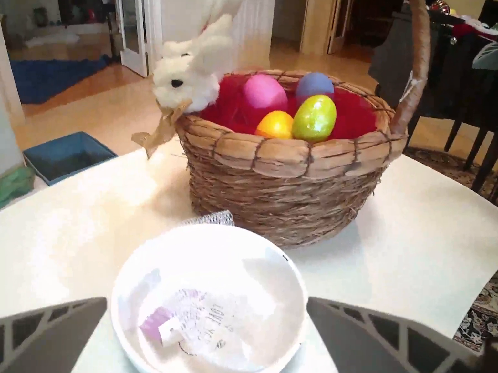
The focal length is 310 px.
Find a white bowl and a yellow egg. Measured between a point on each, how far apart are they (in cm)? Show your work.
White bowl: at (216, 259), depth ≈ 27.1 cm
Yellow egg: at (276, 126), depth ≈ 27.9 cm
Difference across the image ≈ 13.0 cm
Depth difference = 27.9 − 27.1 = 0.8 cm
Distance = √(difference across the image² + depth difference²) = √(13.0² + 0.8²) = 13.0 cm
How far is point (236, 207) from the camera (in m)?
0.302
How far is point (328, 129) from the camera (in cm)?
26.2
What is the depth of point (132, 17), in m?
3.341
